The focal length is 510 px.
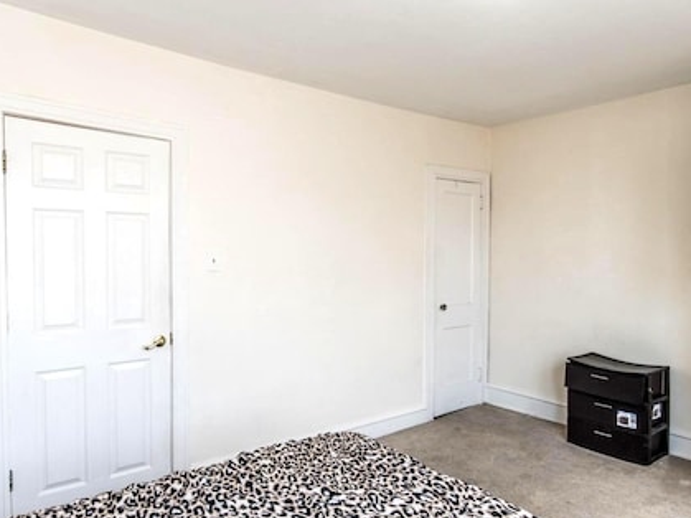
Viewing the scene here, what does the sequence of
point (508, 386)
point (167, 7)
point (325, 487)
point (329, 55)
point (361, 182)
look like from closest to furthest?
1. point (325, 487)
2. point (167, 7)
3. point (329, 55)
4. point (361, 182)
5. point (508, 386)

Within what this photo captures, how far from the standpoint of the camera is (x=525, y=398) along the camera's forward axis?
434 centimetres

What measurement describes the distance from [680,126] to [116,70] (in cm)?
352

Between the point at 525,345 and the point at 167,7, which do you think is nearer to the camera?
the point at 167,7

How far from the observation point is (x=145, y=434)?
285 cm

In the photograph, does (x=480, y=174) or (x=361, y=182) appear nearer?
(x=361, y=182)

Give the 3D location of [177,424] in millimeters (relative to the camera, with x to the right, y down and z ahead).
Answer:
(-947, 938, 2922)

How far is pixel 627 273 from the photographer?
371 centimetres

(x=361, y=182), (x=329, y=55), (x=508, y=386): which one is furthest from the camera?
(x=508, y=386)

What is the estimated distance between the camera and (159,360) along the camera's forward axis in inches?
113

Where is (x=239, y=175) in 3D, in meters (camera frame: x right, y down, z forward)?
(-0.64, -0.51, 3.17)

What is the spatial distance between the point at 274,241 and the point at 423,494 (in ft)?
6.42

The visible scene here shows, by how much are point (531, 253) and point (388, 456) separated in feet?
9.14

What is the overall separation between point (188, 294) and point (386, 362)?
5.50 feet

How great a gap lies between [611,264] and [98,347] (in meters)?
3.50

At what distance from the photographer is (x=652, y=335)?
359cm

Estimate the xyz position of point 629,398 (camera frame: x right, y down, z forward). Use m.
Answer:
(1.87, 0.92, 3.32)

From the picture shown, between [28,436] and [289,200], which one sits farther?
[289,200]

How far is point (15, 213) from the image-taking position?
8.07 feet

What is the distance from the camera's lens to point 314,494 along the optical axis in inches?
68.0

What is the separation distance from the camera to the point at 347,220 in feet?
12.1

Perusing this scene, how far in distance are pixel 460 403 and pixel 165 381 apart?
2.63 meters

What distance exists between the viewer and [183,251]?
9.62 ft
